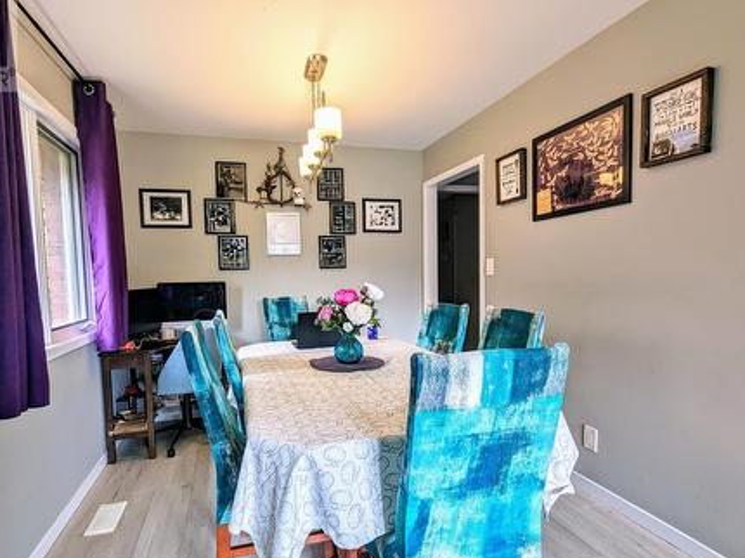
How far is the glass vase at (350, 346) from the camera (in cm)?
194.4
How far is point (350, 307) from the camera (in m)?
1.876
